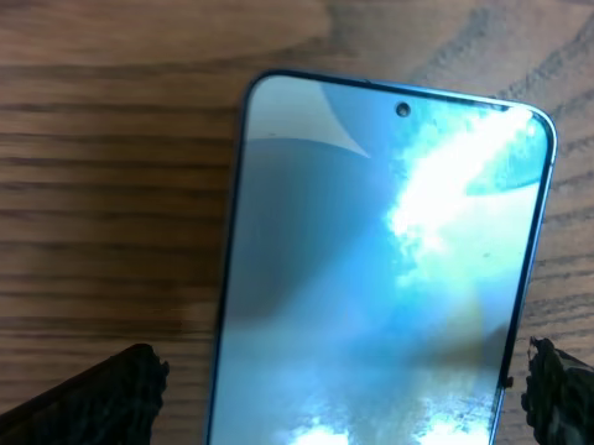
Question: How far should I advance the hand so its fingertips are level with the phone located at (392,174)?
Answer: In the pointing direction, the distance still to close between the jaws and the phone located at (392,174) is 2.1cm.

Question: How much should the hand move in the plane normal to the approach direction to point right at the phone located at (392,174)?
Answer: The alignment correction needed for the phone located at (392,174) in the gripper's own frame is 1.1cm to the right and 4.0cm up.

